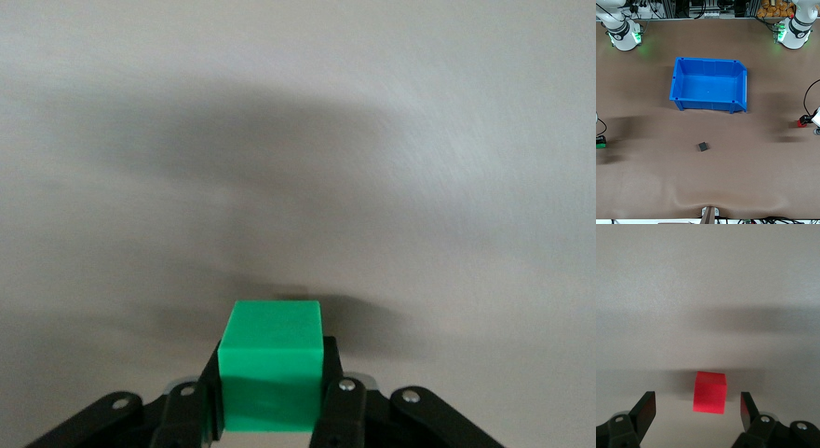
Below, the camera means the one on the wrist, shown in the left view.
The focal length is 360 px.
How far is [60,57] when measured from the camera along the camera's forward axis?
0.153 metres

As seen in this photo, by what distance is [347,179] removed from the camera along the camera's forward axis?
0.508ft

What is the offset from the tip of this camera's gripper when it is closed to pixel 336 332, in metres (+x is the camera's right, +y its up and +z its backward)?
(0.028, 0.008, -0.009)

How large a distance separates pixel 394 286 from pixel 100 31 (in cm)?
16.7

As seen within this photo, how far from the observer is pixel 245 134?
0.154m

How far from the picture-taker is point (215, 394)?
0.123 m

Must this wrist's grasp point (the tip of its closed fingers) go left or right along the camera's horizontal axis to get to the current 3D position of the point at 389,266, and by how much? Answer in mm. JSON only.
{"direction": "right", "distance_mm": 51}

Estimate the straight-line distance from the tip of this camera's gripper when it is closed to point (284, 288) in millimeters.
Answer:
31

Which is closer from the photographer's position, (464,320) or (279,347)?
(279,347)

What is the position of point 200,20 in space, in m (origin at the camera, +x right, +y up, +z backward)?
(-0.040, 0.082, -0.144)

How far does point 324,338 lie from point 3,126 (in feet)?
0.569

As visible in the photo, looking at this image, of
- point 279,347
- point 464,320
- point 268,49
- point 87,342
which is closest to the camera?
point 279,347

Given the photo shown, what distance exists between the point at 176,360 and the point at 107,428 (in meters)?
0.090

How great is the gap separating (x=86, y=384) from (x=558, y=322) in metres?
0.239

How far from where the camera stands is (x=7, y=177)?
0.553ft

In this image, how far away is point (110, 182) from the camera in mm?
165

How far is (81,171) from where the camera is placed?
0.540ft

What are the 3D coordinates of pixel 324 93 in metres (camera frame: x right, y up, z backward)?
(0.010, 0.054, -0.147)

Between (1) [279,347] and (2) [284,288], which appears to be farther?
(2) [284,288]

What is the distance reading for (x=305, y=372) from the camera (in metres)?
0.121

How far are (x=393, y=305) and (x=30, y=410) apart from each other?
20.9 centimetres

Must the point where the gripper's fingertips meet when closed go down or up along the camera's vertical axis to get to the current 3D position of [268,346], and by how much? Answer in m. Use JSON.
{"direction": "up", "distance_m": 0.019}

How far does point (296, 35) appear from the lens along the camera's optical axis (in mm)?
143

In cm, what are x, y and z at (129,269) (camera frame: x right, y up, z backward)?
(-8.3, -2.1, -17.5)

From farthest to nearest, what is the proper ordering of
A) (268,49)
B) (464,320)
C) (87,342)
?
(87,342) → (464,320) → (268,49)

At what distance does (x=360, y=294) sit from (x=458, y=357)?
0.188 feet

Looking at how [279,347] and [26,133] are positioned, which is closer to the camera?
[279,347]
